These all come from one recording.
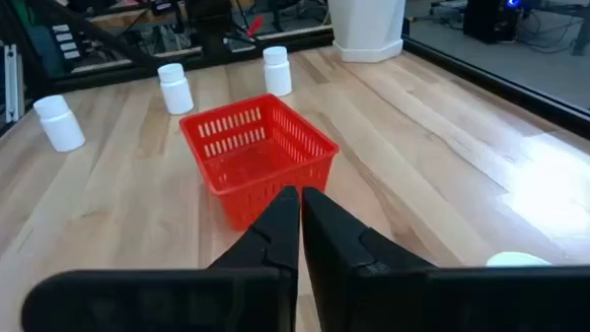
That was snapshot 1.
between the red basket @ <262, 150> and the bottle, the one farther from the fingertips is the bottle.
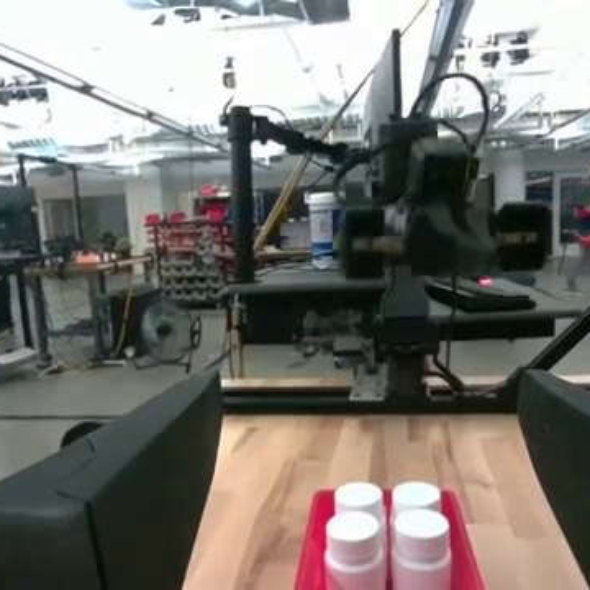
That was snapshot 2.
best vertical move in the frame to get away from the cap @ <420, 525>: up
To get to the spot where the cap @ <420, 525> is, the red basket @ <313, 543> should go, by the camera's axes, 0.074 m right, 0.026 m up and 0.029 m back.
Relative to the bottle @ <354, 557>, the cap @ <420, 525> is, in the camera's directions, 0.046 m right, 0.017 m up and 0.011 m forward.
